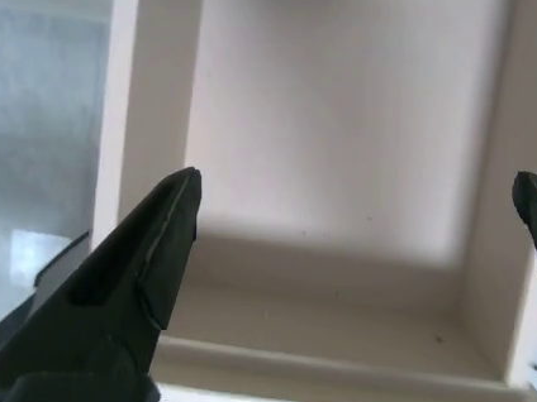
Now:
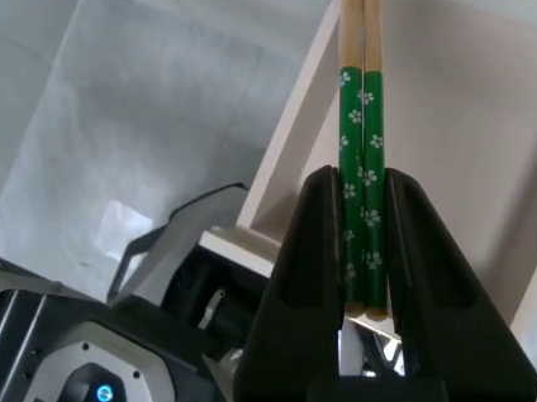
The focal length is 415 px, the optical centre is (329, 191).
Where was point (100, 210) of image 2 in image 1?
out of view
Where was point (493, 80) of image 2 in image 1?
[406, 4]
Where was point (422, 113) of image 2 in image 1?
[322, 72]
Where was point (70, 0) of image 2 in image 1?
out of view
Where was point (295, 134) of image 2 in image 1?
[136, 161]
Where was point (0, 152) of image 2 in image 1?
out of view
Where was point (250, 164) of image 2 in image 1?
hidden
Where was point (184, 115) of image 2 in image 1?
[26, 136]
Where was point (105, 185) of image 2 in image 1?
out of view
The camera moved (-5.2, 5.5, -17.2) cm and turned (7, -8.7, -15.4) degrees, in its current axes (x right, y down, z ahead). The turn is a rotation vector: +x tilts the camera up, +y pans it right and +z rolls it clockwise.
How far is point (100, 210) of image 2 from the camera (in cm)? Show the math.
Match in image 1: out of view, so can't triangulate
Depth by eye ~ 113.1 cm
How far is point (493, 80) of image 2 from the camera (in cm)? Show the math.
Match in image 1: (406, 4)
Lens distortion: small
Corrected for the turn = (406, 4) rotated by (-7, 8.7, 15.4) degrees = (509, 89)
Parallax in x = 509 - 493 = 16 px
Pixels from centre = 509 - 329 = 180 px
Depth = (focal length * move right - pixels from centre * move ahead) / parallax = (415 * (-5.2) - 180 * (-17.2)) / 16 = (-2158 - (-3096)) / 16 = 938 / 16 = 58.6 cm
